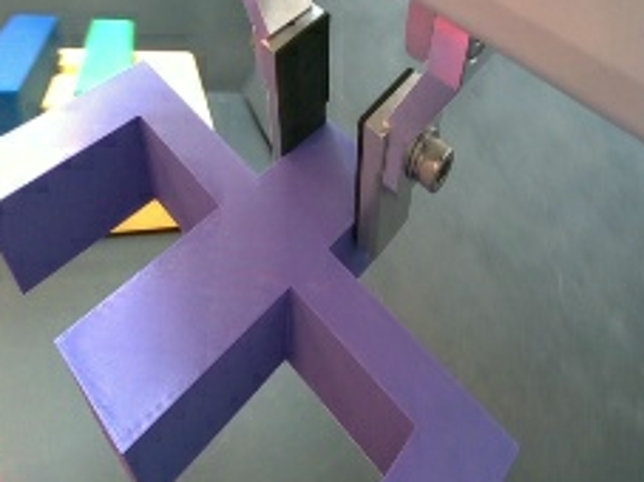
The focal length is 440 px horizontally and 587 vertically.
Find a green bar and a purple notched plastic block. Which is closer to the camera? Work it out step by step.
Green bar: at (109, 43), depth ≈ 39.7 cm
Purple notched plastic block: at (259, 276), depth ≈ 12.5 cm
Compare the depths: 12.5 < 39.7
Answer: purple notched plastic block
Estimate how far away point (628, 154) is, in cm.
21.5
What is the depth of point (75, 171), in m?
0.143
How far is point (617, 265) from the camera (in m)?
0.200
